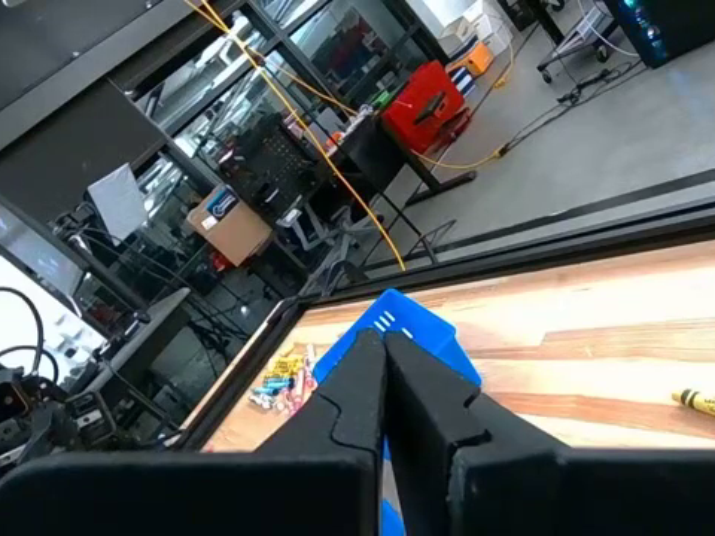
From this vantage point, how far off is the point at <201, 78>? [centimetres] The depth is 352.6 centimetres.
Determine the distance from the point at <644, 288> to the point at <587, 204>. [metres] Roughly 1.892 metres in a straight line.
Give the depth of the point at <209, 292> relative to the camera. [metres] Roughly 3.572 metres from the viewpoint.
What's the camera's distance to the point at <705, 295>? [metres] Maybe 0.290 metres.
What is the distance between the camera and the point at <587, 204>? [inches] Roughly 80.1 inches from the viewpoint.
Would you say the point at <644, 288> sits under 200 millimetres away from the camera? No.
